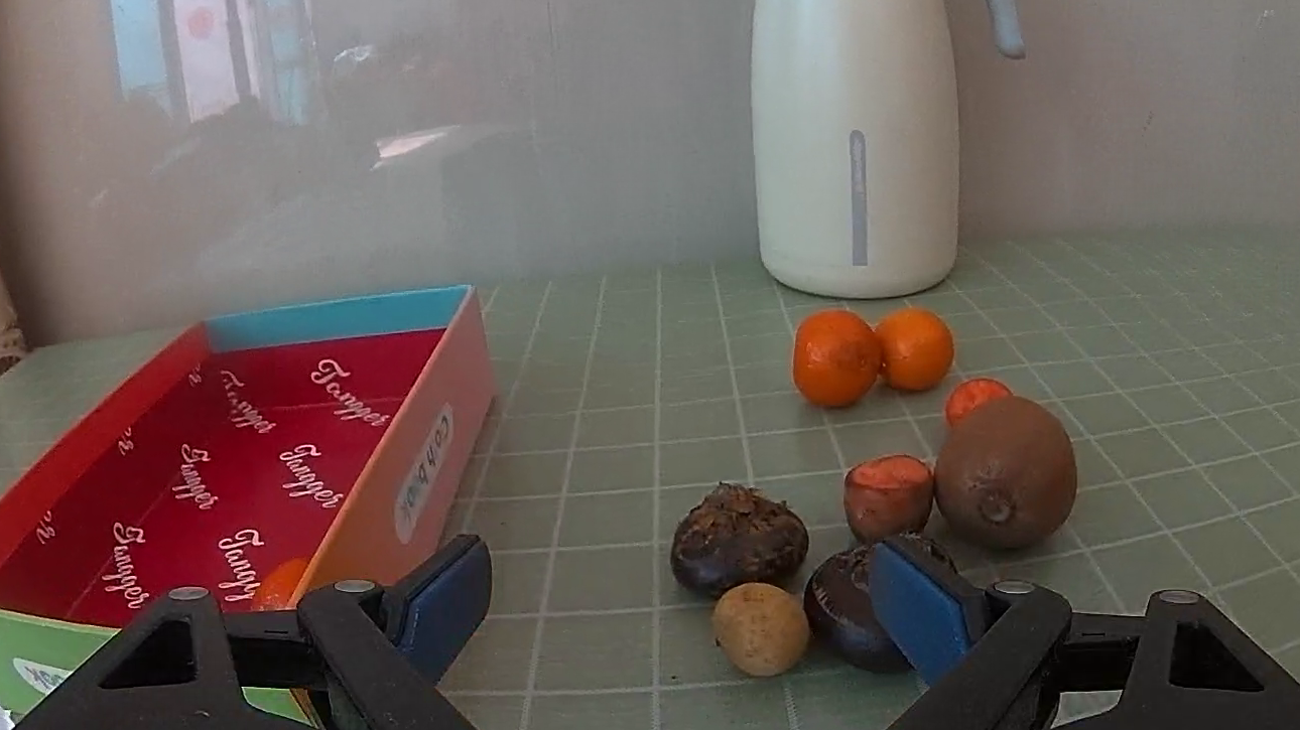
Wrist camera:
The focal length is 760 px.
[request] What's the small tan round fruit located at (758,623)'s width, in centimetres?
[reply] 2.5cm
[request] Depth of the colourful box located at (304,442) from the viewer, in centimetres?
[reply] 33.6cm
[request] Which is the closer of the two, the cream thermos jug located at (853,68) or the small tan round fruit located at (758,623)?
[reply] The small tan round fruit
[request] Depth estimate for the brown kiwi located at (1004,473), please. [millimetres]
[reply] 215mm
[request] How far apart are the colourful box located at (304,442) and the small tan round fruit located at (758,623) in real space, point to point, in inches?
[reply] 9.9in
